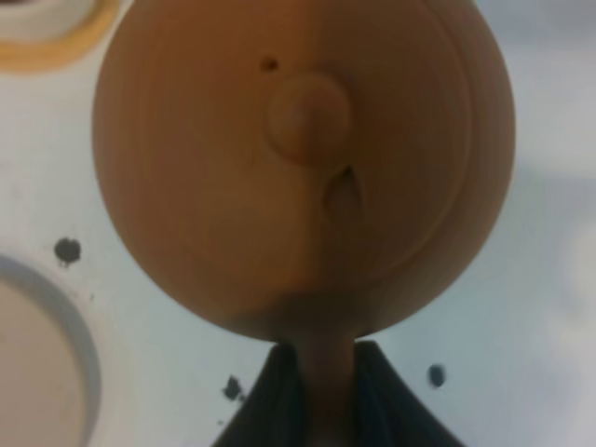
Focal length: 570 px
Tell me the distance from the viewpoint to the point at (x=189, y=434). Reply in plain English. By my estimate, the point at (x=189, y=434) is 9.4in from the camera.
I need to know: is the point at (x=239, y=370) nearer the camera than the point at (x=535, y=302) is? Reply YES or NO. YES
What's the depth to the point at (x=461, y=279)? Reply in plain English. The camera's distance to the point at (x=461, y=279) comes out to 10.7in.
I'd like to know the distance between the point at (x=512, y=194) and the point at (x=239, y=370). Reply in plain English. A string stretched from the point at (x=512, y=194) to the point at (x=239, y=370) would measure 6.1in.
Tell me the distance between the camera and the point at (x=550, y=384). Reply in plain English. Looking through the camera, the point at (x=550, y=384) is about 11.4in away.
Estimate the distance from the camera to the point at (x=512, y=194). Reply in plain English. The camera's distance to the point at (x=512, y=194) comes out to 11.0in.
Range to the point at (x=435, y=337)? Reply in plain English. From the lens, the point at (x=435, y=337) is about 10.6in away.
